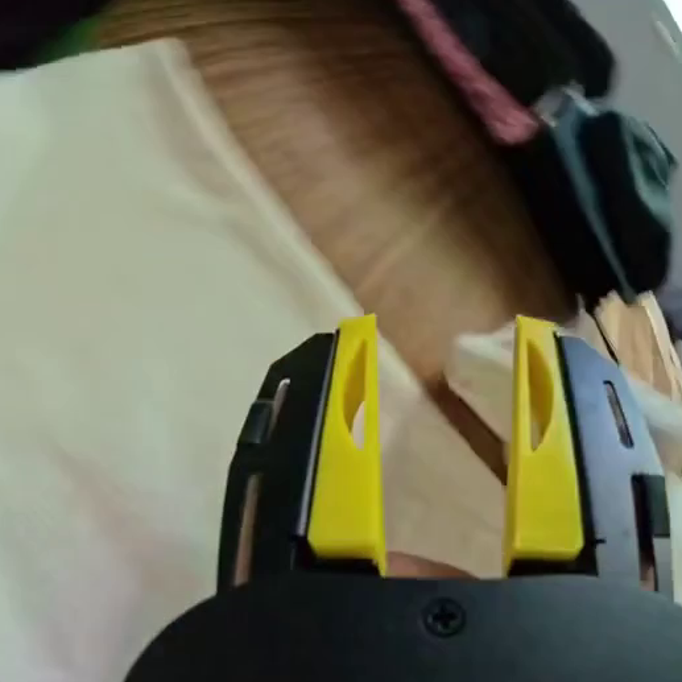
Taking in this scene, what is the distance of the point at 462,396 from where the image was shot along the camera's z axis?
309mm

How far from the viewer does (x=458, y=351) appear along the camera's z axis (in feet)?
1.035

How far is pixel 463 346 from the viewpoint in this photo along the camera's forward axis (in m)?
0.311

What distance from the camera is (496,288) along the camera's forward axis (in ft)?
1.293

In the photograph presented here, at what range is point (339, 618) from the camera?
0.049 meters

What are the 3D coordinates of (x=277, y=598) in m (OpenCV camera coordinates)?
(-0.013, 0.041, 0.053)

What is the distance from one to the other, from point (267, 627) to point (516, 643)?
3.8cm

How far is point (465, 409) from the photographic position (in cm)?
31.1

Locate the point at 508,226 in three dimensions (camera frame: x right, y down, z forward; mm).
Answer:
(222, -159, 454)

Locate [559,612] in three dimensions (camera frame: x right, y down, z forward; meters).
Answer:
(0.029, 0.042, 0.040)

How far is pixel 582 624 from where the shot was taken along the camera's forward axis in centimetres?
3.8

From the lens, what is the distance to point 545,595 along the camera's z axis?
43 millimetres

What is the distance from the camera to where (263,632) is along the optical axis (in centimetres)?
4.9
